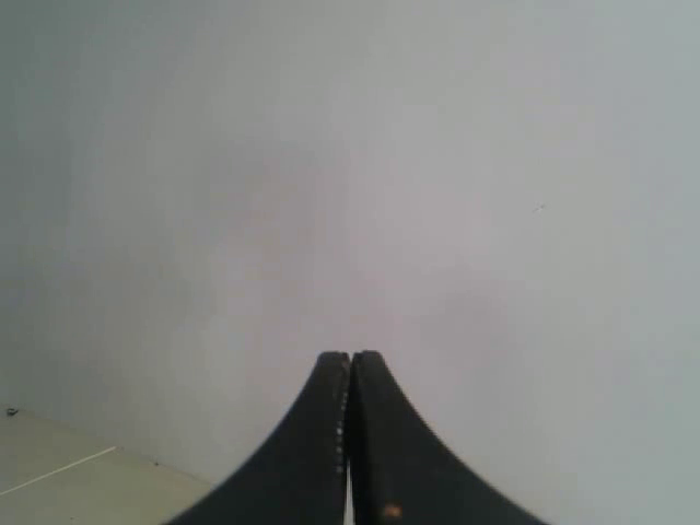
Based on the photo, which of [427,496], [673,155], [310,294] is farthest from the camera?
[310,294]

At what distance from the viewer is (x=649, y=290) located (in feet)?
1.750

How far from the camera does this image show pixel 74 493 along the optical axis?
0.776 metres

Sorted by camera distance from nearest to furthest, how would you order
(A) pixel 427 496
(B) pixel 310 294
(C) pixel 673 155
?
(A) pixel 427 496
(C) pixel 673 155
(B) pixel 310 294

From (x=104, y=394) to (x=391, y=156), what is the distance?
63.4 centimetres

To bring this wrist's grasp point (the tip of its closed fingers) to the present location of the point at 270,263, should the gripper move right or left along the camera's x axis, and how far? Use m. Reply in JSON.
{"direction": "left", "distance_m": 0.103}

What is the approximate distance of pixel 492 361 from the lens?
24.05 inches

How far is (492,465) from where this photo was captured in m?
0.632

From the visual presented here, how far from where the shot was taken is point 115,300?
85.1 cm

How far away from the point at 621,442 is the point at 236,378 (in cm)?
49.0

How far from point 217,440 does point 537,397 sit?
47.2cm

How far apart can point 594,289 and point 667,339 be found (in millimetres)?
81

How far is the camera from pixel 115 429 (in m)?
0.901

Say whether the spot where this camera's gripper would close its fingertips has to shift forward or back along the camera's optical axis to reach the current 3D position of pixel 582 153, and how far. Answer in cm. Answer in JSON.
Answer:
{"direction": "forward", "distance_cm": 41.7}

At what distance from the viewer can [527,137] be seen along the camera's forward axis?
55.6cm

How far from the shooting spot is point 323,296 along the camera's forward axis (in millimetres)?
691

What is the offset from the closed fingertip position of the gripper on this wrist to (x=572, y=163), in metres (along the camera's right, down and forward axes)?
(0.225, -0.113, 0.423)

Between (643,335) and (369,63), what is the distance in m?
0.407

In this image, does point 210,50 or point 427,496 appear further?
point 210,50

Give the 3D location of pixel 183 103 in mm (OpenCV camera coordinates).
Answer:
(-223, -192, 732)

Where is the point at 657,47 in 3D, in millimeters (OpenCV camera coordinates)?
(282, -180, 495)

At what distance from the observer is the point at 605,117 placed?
0.524 meters

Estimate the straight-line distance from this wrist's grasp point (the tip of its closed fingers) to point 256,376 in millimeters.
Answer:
669

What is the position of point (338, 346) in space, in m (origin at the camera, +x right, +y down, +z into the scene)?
(-0.013, 0.130, 0.693)

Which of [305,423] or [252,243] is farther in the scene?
[252,243]
